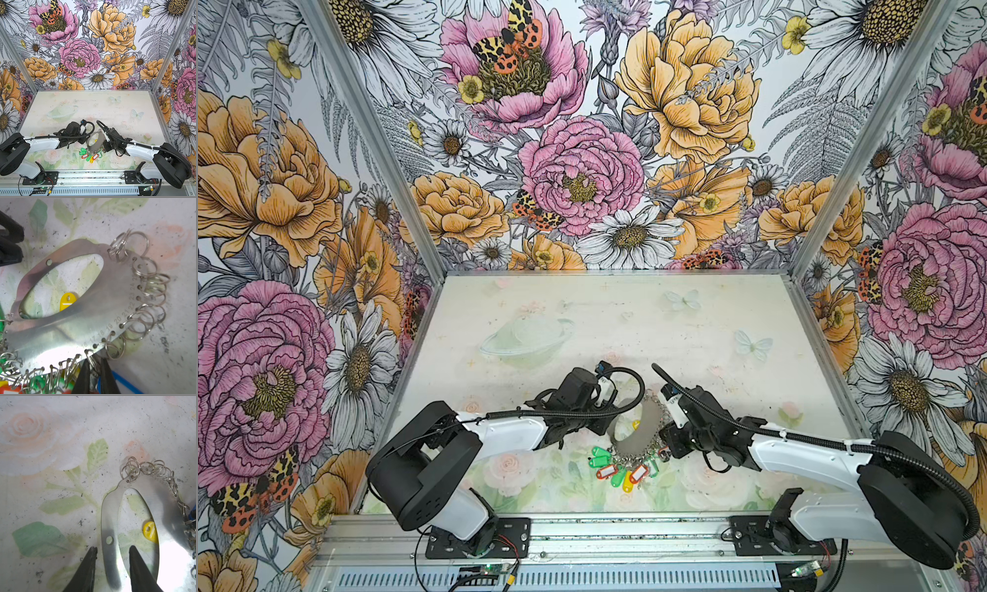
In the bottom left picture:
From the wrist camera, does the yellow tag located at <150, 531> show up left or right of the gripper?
right
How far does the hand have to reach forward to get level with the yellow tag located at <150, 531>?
0.044 m
